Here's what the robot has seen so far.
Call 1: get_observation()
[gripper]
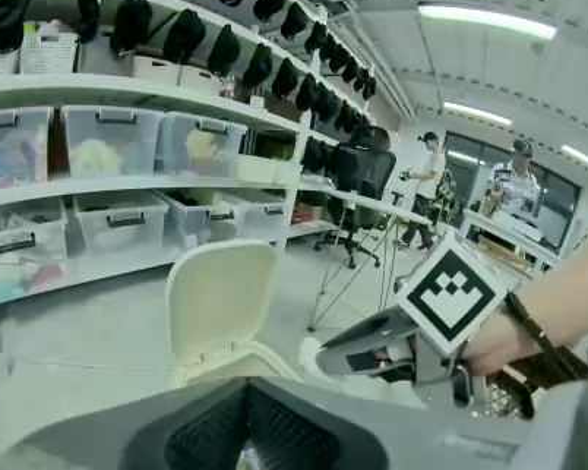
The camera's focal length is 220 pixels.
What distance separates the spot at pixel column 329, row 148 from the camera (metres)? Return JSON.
{"result_m": 1.91}
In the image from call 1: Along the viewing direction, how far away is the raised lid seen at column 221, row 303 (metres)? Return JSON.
{"result_m": 0.31}
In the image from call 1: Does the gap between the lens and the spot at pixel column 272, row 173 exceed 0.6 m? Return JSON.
{"result": true}
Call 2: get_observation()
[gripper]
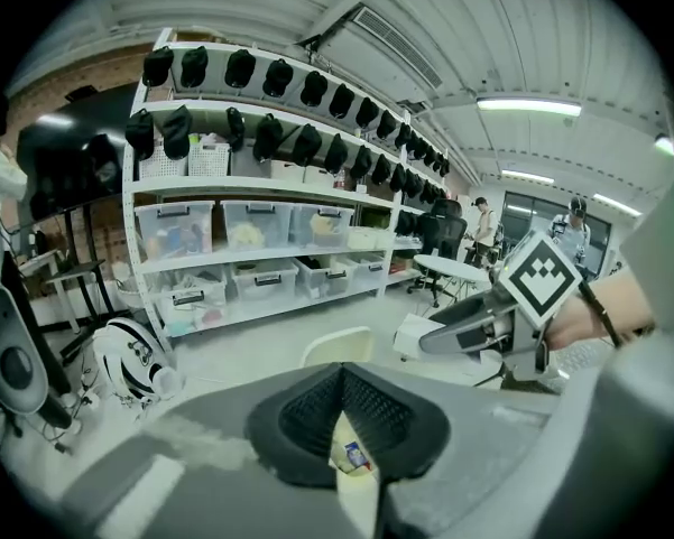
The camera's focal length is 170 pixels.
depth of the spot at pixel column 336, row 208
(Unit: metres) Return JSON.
{"result_m": 1.11}
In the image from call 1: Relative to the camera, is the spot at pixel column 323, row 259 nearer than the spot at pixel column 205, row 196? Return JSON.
{"result": false}
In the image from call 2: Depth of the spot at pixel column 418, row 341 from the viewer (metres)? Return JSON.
{"result_m": 0.20}
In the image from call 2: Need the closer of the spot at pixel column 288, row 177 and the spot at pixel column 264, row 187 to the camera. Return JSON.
{"result": "spot at pixel column 264, row 187"}
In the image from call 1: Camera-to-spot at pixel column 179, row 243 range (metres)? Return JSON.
{"result_m": 1.12}
